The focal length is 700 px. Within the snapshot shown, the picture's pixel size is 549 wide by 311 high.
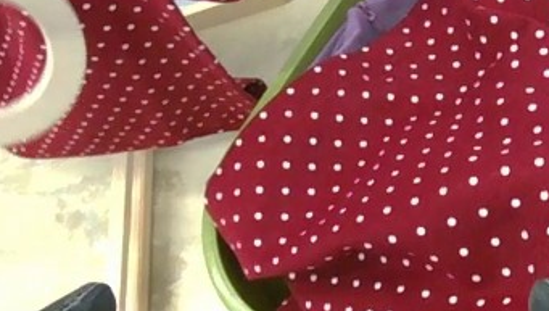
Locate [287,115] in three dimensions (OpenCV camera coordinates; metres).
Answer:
(0.007, -0.018, 0.331)

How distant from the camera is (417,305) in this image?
270mm

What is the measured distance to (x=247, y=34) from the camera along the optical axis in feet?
2.117

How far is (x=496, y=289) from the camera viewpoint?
25.2 centimetres

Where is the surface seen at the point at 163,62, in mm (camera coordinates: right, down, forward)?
(-63, -53, 417)

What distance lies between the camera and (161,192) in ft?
1.965

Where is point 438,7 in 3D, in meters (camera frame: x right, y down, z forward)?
(0.084, -0.075, 0.359)

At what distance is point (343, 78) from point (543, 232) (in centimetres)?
13.2

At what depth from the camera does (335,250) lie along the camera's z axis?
0.282 m

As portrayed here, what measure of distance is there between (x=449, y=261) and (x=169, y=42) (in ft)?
0.707

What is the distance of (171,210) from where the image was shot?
0.586 metres

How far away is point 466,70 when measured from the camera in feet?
1.079

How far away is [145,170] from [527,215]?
41.6 cm

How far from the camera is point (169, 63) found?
421 mm

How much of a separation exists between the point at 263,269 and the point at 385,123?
8.9 cm

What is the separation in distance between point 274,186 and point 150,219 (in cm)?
28.4

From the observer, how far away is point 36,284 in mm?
608
